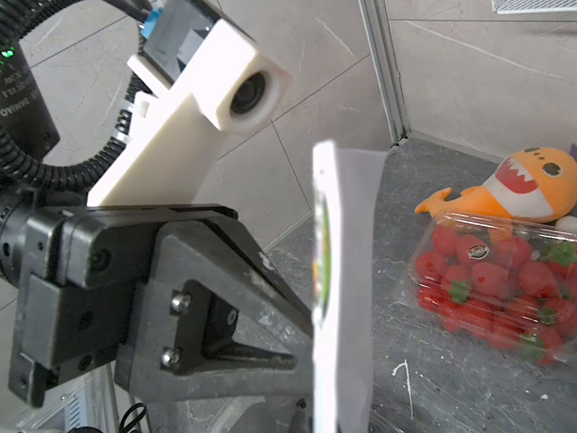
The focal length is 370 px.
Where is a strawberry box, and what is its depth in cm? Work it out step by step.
Location: (505, 286)
Opposite edges: (485, 342), (526, 222)
Apparent size = √((526 − 485)² + (342 − 222)²) = 127 px
True size ≈ 15.9 cm
Depth = focal length × true size / apparent size = 370 × 15.9 / 127 = 46.3 cm
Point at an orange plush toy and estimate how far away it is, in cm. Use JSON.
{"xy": [535, 186], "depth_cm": 50.1}
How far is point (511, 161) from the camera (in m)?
0.544
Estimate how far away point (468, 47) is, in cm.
64.2
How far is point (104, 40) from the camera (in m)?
0.542
